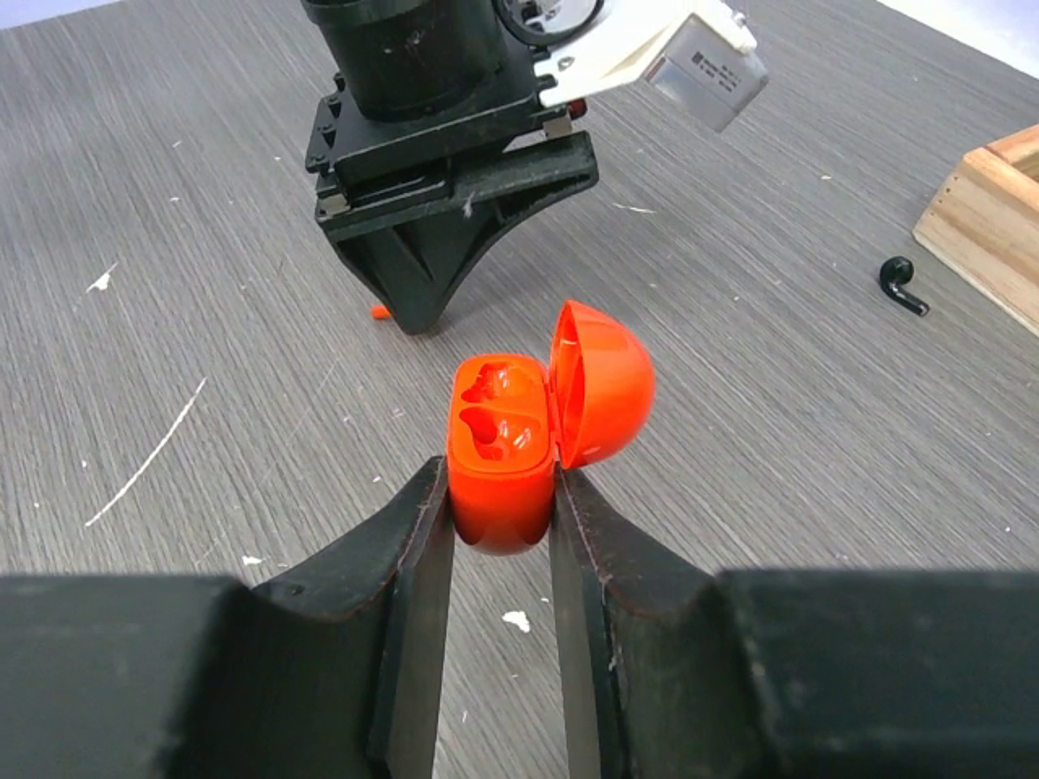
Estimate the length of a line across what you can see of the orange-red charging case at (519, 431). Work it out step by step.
Actual size ≈ 4.8 cm
Opposite edges: (452, 505), (619, 323)
Size in pixels = √((619 − 452)² + (505 − 323)²) = 247 px
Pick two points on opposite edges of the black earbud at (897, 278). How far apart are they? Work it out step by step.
Actual size ≈ 2.7 cm
Opposite edges: (890, 258), (909, 308)
Size in pixels = √((909 − 890)² + (308 − 258)²) = 53 px
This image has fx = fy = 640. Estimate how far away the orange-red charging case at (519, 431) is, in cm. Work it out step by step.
Depth = focal length × actual size ÷ size in pixels = 640 × 4.8 ÷ 247 = 12.4 cm
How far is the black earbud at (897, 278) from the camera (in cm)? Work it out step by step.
Depth = focal length × actual size ÷ size in pixels = 640 × 2.7 ÷ 53 = 32.6 cm
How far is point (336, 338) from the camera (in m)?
0.31
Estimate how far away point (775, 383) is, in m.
0.29
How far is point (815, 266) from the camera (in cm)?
33.8
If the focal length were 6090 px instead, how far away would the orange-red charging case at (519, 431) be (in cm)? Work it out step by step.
Depth = focal length × actual size ÷ size in pixels = 6090 × 4.8 ÷ 247 = 118.3 cm
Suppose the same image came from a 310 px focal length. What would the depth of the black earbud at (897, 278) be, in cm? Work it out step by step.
Depth = focal length × actual size ÷ size in pixels = 310 × 2.7 ÷ 53 = 15.8 cm
